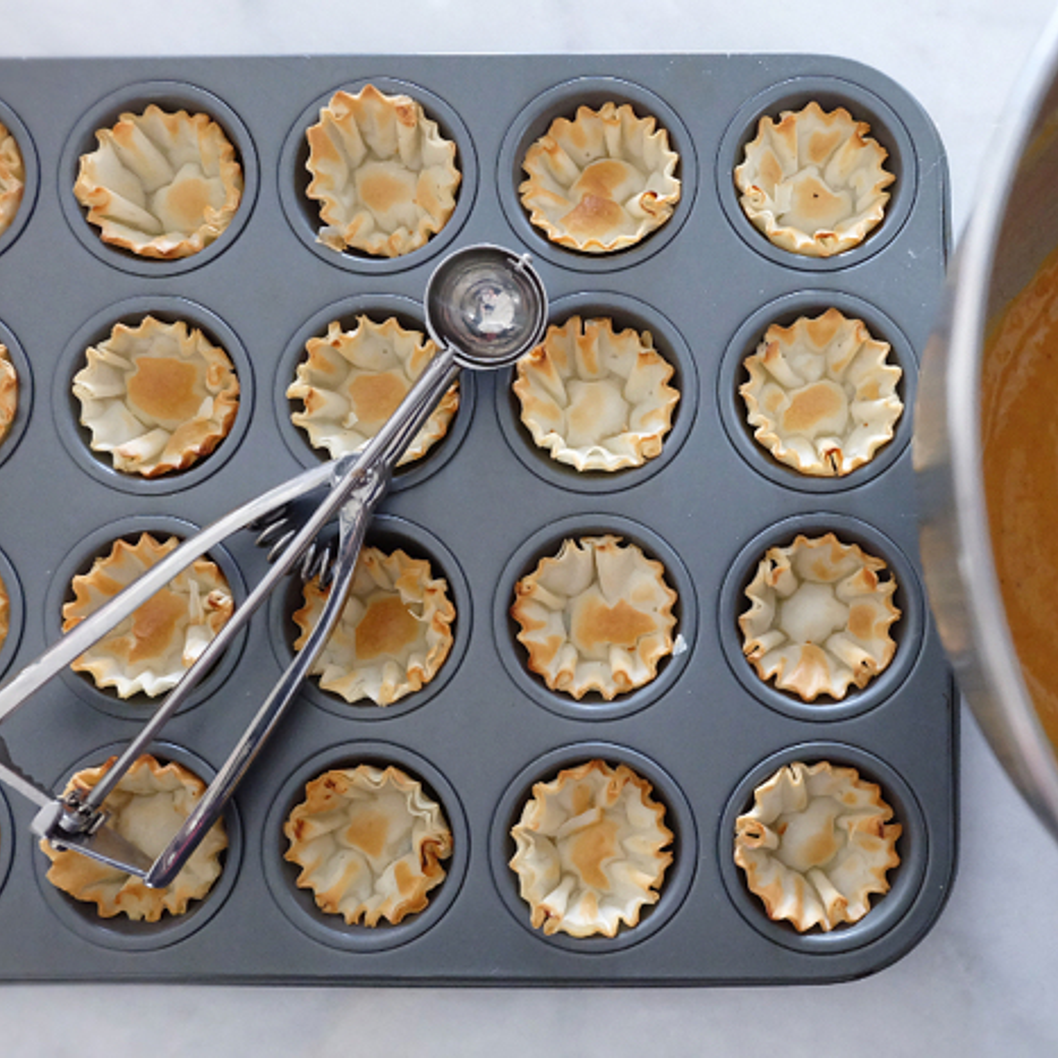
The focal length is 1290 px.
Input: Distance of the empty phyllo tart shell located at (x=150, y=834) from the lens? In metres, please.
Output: The empty phyllo tart shell located at (x=150, y=834) sits about 0.34 m away.
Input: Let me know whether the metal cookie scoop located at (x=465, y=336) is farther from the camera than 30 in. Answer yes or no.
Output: No
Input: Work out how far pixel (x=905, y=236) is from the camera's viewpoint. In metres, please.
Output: Roughly 0.34 m from the viewpoint.
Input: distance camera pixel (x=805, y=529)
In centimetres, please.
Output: The camera is 34 cm from pixel (x=805, y=529).
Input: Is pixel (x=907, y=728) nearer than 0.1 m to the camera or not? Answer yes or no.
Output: No
